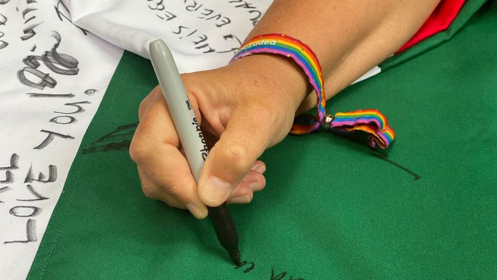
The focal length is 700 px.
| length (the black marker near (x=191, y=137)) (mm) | 123 |
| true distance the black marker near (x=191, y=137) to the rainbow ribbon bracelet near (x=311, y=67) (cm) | 10 |
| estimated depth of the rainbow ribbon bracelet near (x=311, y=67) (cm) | 42 |
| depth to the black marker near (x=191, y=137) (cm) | 36 |
